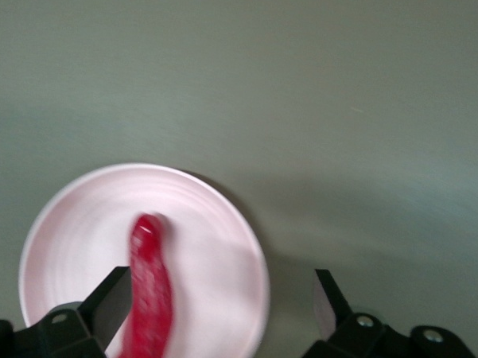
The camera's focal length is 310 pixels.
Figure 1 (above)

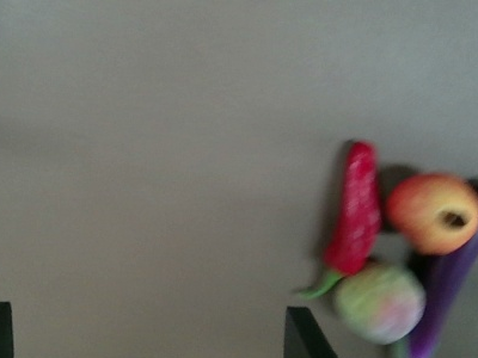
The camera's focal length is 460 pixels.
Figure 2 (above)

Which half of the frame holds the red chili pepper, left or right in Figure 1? left
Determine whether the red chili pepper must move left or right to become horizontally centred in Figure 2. left
